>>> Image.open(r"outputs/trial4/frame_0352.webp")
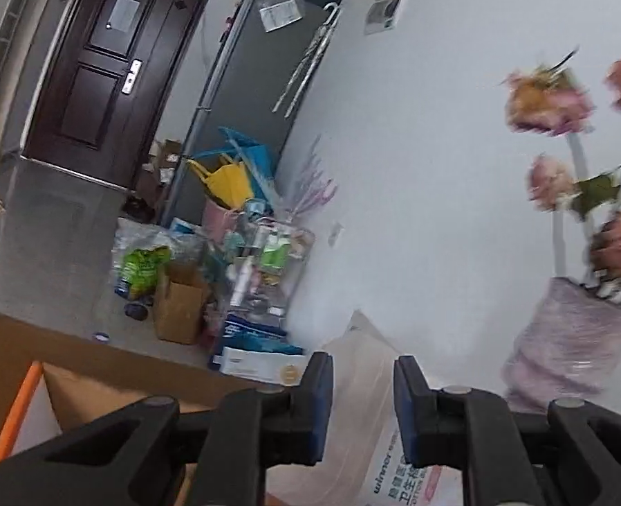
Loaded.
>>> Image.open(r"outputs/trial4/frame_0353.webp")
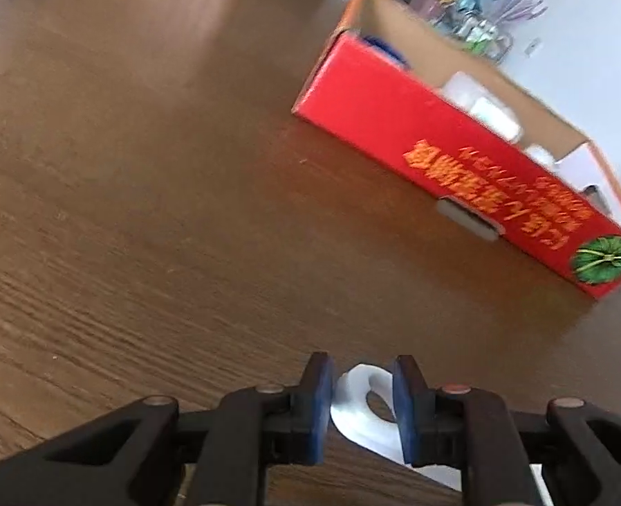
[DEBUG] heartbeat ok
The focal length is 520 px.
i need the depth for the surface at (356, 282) 0.9 ft.
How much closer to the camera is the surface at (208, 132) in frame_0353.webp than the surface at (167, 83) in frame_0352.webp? 13.0 ft.
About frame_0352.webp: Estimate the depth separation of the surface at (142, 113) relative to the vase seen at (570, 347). 12.3 ft.
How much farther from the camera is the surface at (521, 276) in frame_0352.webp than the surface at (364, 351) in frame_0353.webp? 2.4 ft.
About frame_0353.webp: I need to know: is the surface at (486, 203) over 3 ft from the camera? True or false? False.
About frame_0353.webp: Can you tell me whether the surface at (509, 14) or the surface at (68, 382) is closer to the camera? The surface at (68, 382).
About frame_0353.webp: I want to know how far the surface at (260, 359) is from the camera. 0.7 ft.
